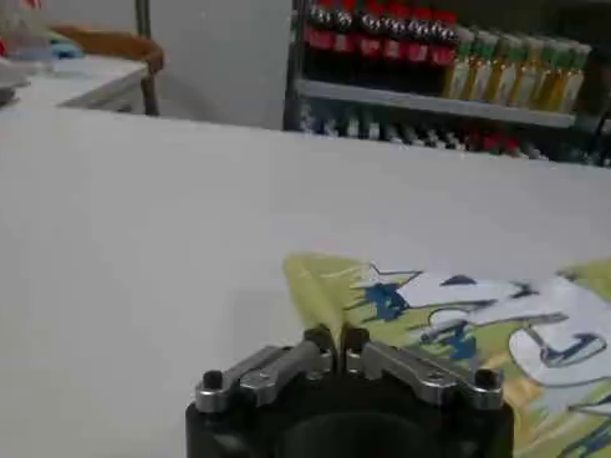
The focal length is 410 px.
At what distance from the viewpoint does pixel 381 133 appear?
1.42m

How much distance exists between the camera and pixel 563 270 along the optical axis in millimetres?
349

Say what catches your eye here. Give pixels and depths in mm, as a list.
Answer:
- shirt [509, 342]: 265 mm

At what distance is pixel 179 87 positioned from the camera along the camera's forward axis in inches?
71.43

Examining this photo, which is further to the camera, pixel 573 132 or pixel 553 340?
pixel 573 132

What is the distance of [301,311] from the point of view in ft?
0.89

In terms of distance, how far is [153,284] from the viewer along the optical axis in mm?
281

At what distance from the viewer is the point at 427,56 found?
121.7 centimetres

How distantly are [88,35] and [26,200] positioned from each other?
140.6cm

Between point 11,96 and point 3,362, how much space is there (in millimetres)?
515

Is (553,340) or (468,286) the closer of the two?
(553,340)

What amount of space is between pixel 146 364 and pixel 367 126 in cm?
126.7

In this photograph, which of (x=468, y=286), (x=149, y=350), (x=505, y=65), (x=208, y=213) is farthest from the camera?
(x=505, y=65)

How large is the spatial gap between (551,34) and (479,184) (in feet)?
4.30

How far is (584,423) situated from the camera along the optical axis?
216 mm

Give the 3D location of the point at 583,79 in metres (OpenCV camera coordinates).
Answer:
(0.857, -0.462, 1.251)

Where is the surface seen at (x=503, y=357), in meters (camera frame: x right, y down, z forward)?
(0.124, 0.081, 0.254)

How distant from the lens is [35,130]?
504 mm
